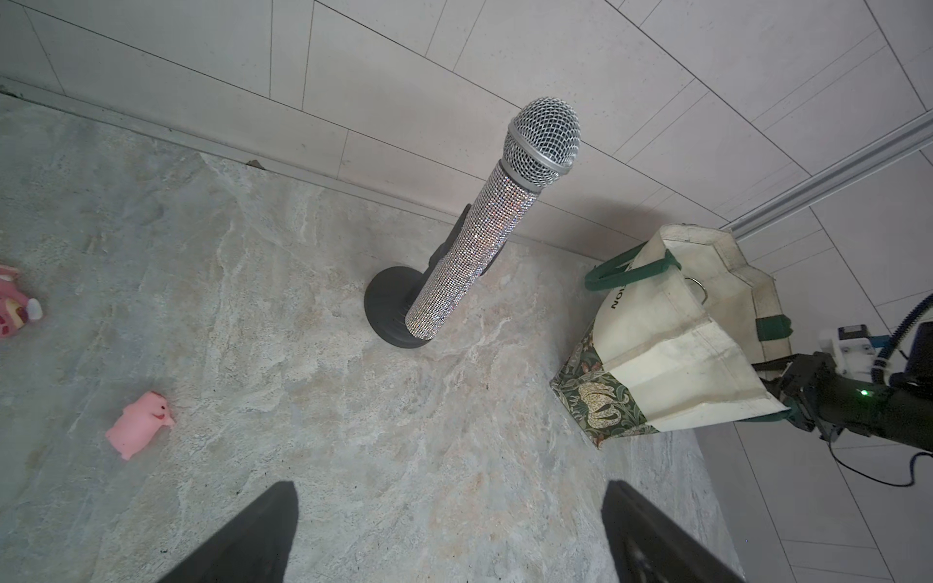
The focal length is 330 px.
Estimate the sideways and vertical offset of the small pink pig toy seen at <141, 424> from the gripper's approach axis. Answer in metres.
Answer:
It's 0.26 metres left and 0.11 metres down in the gripper's frame.
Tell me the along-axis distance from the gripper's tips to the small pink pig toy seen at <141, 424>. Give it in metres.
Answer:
0.14 metres or so.
